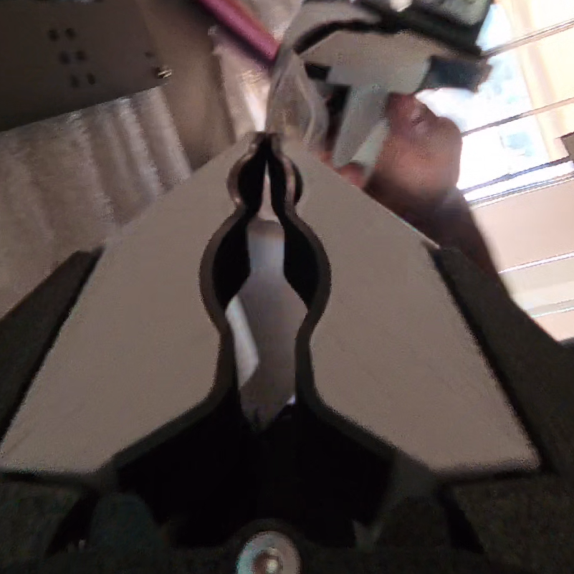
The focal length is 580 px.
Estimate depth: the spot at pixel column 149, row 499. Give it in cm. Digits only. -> 7.2
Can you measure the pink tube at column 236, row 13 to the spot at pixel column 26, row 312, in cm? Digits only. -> 31.2
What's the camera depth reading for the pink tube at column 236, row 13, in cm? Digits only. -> 34.1
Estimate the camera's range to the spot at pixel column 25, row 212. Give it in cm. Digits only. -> 16.1
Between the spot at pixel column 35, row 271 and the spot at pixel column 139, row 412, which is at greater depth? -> spot at pixel column 35, row 271
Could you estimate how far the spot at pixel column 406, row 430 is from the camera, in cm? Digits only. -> 7.2
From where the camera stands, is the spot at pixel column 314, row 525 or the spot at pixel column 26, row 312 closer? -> spot at pixel column 26, row 312
